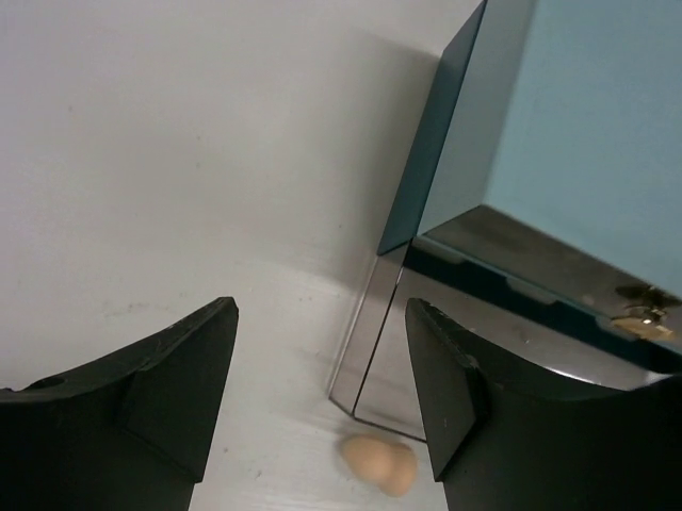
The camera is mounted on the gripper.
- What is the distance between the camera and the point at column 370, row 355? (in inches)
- 13.9 in
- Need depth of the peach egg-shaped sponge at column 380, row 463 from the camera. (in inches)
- 12.2 in
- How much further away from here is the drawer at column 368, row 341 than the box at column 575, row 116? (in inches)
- 4.2 in
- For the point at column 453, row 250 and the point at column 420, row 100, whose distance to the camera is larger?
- the point at column 420, row 100
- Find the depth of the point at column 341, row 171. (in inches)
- 14.9 in
